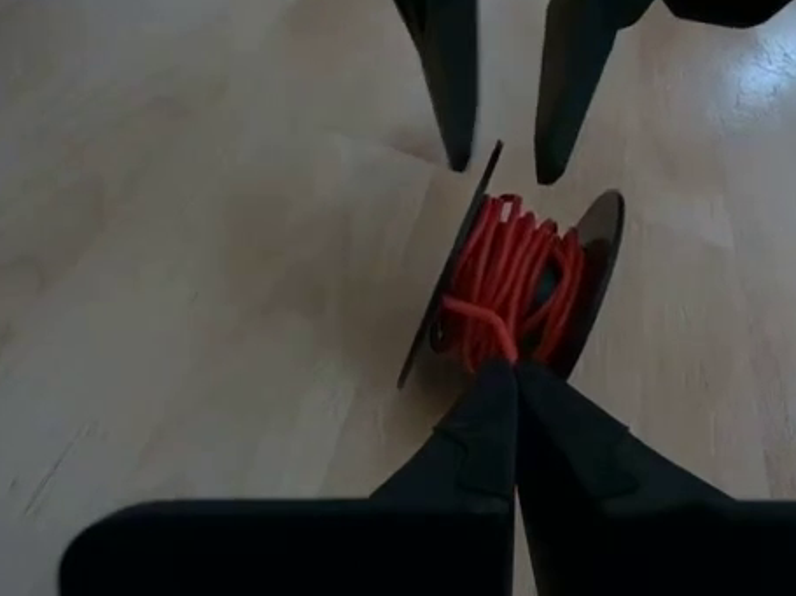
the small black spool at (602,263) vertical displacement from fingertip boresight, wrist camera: up 1.2 centimetres
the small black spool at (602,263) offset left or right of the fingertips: right 2.5 centimetres
